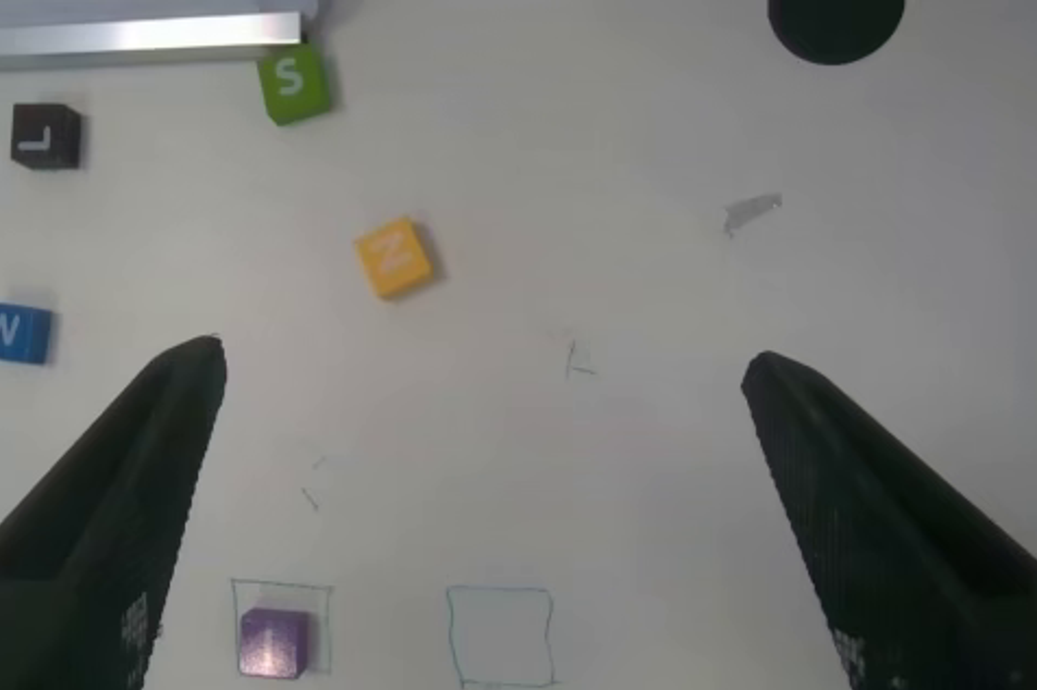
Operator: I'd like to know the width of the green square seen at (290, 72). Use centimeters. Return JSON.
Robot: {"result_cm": 3.1}
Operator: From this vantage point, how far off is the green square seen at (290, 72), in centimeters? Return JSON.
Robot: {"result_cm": 34.1}
